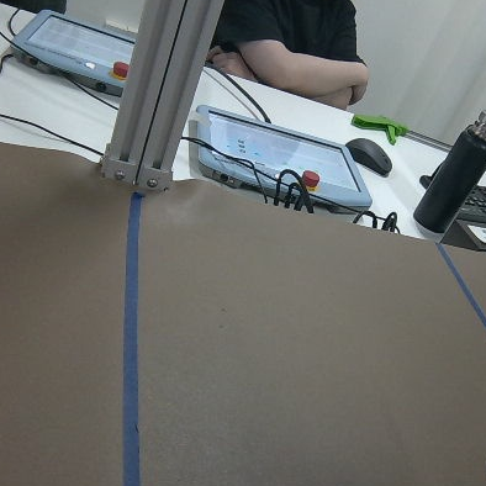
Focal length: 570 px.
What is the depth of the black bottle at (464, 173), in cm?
99.0
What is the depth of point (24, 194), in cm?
51.5
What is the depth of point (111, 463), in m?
0.351
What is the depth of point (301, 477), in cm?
39.8
